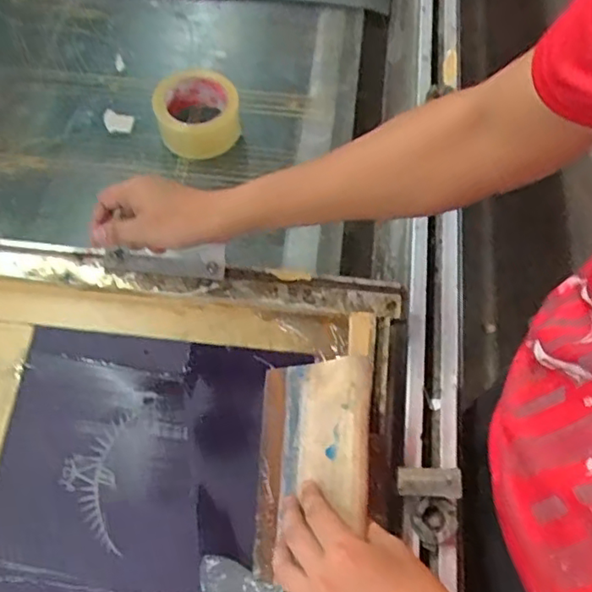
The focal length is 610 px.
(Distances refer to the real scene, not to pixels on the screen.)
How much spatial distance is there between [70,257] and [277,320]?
211mm

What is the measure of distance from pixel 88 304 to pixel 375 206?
0.298 metres

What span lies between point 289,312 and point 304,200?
0.142m

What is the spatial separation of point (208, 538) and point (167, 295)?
0.745ft

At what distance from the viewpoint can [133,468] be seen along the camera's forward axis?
55.3 centimetres

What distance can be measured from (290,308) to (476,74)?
1.703 meters

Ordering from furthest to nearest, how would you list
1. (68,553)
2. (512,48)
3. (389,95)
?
(512,48)
(389,95)
(68,553)

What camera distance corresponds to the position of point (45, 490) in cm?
54.2

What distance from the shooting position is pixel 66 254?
0.591 m

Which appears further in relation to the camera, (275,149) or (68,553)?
(275,149)

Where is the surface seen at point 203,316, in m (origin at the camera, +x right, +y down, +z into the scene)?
(-0.092, 0.021, 0.602)

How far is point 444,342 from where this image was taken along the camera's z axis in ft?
2.045

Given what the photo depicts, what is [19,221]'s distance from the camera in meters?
0.732

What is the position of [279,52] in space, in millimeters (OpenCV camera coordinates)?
(-23, -340, 843)

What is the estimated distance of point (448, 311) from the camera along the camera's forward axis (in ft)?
2.113

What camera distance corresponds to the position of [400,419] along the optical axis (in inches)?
23.03

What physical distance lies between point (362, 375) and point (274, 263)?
0.247 meters

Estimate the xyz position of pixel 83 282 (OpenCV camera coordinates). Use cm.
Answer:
(-20.7, -1.4, 58.9)

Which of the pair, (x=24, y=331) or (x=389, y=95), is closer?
(x=24, y=331)

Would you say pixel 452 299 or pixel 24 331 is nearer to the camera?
pixel 24 331

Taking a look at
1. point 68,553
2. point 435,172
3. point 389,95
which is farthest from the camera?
point 389,95

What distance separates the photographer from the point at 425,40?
2.706ft

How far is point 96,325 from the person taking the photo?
0.594 meters
